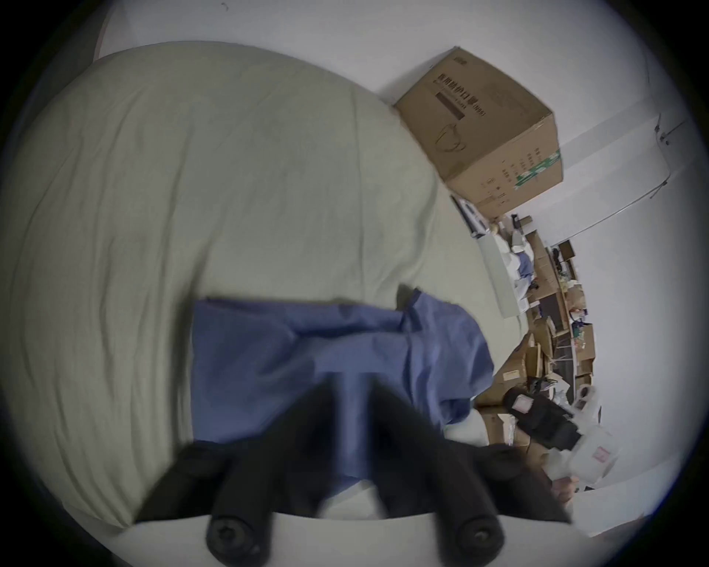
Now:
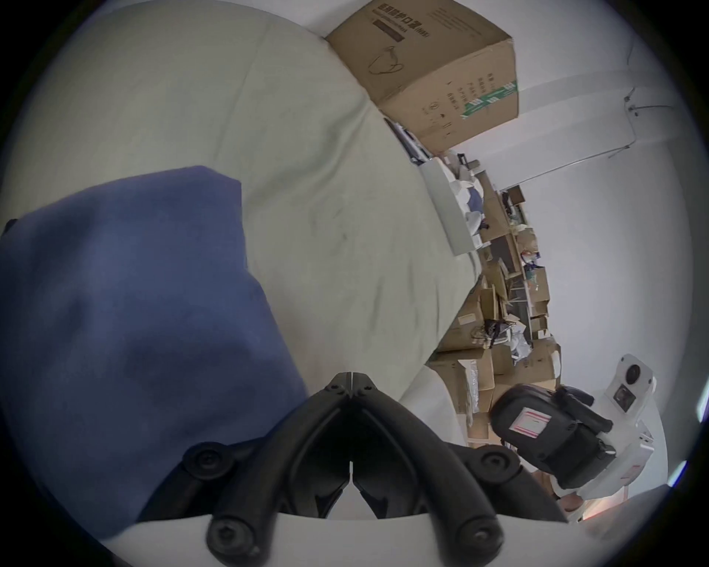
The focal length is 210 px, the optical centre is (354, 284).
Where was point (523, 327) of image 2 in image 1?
[567, 386]
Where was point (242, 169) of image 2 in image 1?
[376, 265]
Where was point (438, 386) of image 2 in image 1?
[477, 420]
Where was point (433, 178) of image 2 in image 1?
[489, 252]
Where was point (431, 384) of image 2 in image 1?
[470, 417]
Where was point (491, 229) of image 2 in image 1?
[541, 289]
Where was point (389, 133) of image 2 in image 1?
[454, 211]
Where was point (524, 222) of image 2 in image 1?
[574, 277]
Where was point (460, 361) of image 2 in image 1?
[499, 415]
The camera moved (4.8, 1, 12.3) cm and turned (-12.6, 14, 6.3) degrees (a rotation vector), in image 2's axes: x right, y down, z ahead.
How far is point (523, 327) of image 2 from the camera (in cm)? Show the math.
In image 1: (567, 386)
Lens distortion: too large to triangulate
Depth ≈ 212.6 cm
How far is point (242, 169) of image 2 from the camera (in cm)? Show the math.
In image 1: (376, 265)
Lens distortion: too large to triangulate
Depth ≈ 14.0 cm
